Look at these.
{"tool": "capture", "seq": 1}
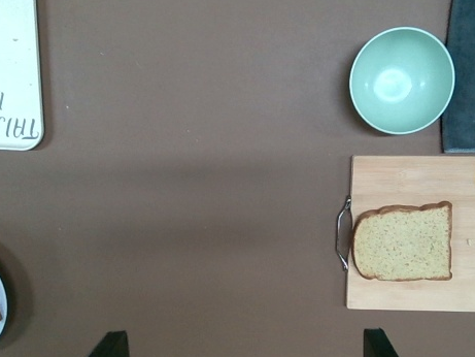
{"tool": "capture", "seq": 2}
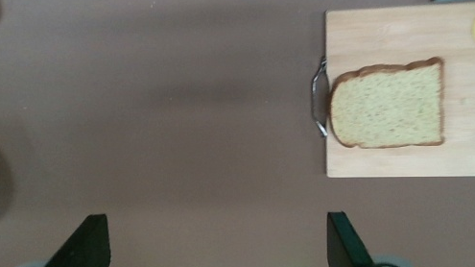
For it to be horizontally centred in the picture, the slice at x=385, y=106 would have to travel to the left.
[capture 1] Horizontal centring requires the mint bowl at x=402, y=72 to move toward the left.
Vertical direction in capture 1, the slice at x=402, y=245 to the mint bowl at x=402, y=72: up.
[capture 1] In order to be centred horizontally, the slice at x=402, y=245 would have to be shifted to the left.
